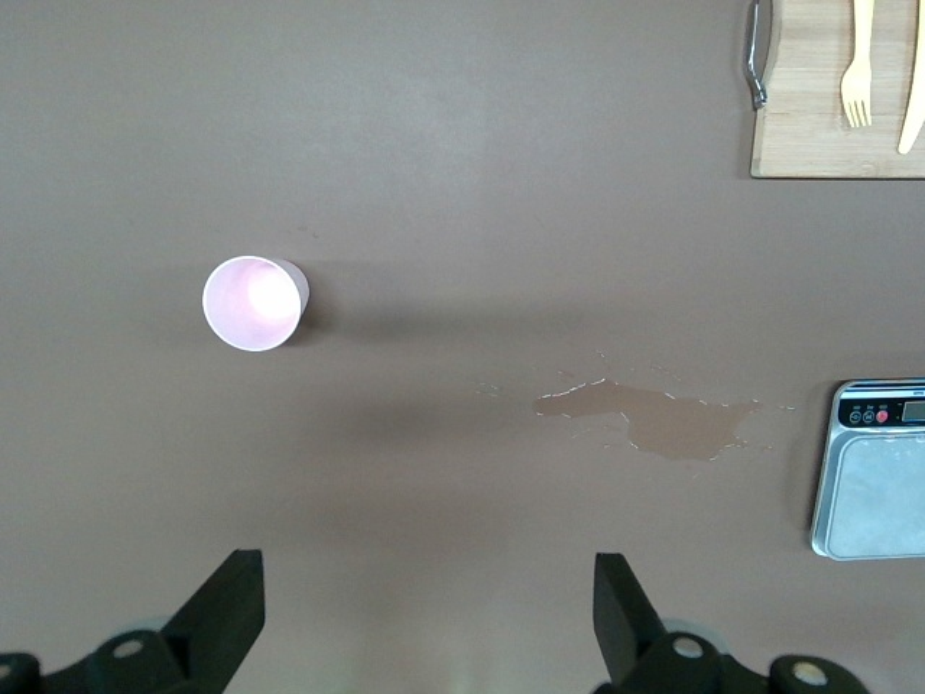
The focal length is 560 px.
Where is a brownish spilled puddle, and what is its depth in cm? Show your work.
Pixel: (672, 427)
Edge pixels: (535, 403), (735, 433)
Size in pixels = √((735 − 535)² + (433 − 403)²) = 202 px
True size ≈ 21.9 cm
Depth = focal length × true size / size in pixels = 560 × 21.9 / 202 = 60.7 cm
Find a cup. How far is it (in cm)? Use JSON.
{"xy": [255, 297], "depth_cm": 51.0}
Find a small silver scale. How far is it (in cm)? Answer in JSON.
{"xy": [869, 516], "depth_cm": 58.9}
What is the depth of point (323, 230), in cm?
51.2
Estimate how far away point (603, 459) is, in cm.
58.9
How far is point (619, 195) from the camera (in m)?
0.522
